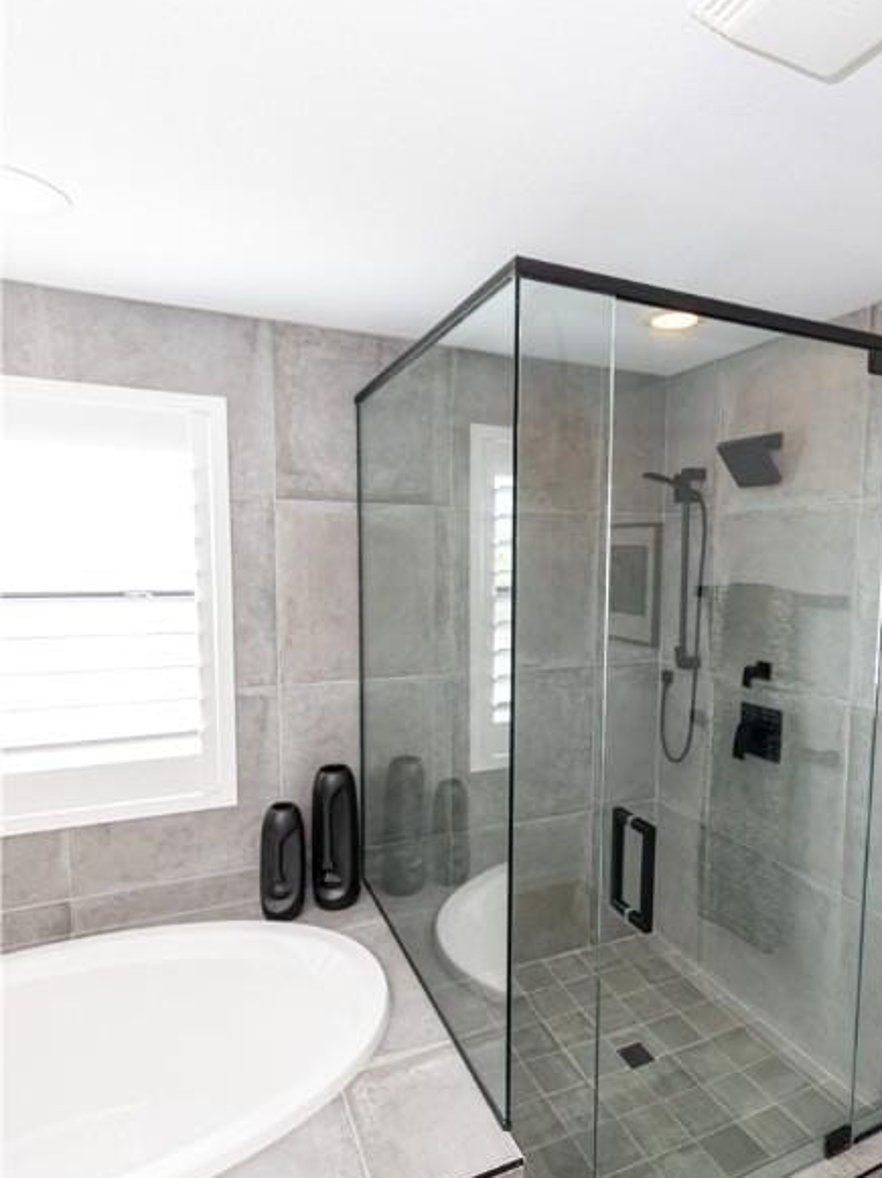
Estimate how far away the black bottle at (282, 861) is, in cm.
226.4
